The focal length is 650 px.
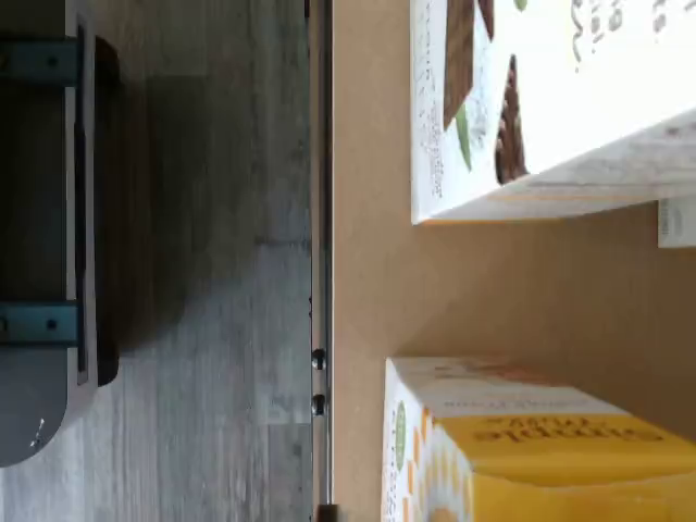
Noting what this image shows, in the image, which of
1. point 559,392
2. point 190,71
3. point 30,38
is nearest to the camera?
point 559,392

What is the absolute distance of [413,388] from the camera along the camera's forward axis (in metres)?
0.181

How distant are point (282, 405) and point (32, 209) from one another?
1.530ft

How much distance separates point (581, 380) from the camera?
0.812ft

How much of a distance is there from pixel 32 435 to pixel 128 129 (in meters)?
0.485

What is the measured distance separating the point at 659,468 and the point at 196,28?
96.5 centimetres

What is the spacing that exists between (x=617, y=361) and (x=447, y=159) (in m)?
0.123

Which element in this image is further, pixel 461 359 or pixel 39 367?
pixel 39 367

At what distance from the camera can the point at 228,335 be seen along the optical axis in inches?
37.47

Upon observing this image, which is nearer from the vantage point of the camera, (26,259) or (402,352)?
(402,352)

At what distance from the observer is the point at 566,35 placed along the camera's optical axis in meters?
0.094

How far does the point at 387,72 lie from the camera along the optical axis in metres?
0.242

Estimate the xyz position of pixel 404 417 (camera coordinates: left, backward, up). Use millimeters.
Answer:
(-13, -186, -41)

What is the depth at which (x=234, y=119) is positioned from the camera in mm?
955

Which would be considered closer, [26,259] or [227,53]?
[26,259]

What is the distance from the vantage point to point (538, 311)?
9.69 inches

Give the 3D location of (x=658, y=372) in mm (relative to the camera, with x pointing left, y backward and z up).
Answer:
(-114, -250, -38)

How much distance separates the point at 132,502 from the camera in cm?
93.7

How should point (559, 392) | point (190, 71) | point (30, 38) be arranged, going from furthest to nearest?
point (190, 71)
point (30, 38)
point (559, 392)

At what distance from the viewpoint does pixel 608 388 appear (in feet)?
0.815

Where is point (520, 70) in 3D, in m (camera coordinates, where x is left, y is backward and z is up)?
(-0.028, -0.113, 0.035)

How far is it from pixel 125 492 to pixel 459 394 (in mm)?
889

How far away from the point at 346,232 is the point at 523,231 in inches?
2.61
